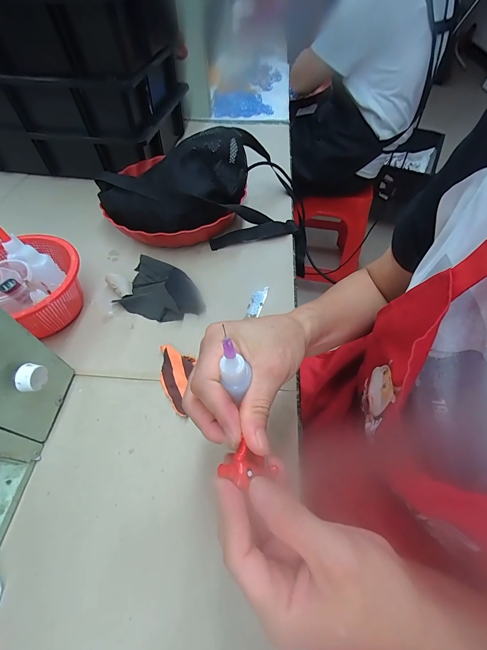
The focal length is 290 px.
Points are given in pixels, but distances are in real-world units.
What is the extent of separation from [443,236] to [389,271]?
3.82 inches

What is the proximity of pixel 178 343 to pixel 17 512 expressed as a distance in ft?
0.74

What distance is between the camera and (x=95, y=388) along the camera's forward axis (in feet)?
1.12

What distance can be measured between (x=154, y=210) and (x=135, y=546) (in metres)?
0.42

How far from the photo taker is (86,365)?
0.36 metres

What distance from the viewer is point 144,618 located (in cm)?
23.1

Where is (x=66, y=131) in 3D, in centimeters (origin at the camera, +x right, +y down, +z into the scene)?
(-31.9, -34.9, 51.7)

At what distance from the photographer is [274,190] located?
22.33 inches

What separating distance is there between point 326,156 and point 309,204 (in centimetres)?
14.5

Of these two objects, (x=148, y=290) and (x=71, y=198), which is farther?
(x=71, y=198)

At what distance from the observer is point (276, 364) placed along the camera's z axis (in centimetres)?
19.7

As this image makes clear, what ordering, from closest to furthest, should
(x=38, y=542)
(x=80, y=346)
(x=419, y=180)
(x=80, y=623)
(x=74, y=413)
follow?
(x=80, y=623) < (x=38, y=542) < (x=74, y=413) < (x=80, y=346) < (x=419, y=180)

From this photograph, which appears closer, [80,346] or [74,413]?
[74,413]

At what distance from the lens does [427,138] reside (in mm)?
1522

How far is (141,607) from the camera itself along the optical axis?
0.23 metres

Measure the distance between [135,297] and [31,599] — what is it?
1.057 ft

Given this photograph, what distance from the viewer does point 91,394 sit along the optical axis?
33.7 cm

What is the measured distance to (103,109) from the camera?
49.6cm

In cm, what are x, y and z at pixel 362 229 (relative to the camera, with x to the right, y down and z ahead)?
(45.5, -36.5, 109.5)

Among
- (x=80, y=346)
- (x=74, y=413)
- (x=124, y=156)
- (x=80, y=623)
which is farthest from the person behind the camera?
(x=124, y=156)

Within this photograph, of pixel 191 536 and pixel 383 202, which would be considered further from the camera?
pixel 383 202

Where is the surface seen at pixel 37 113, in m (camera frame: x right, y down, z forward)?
(-0.357, -0.366, 0.496)

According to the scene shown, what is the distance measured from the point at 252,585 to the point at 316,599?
32mm
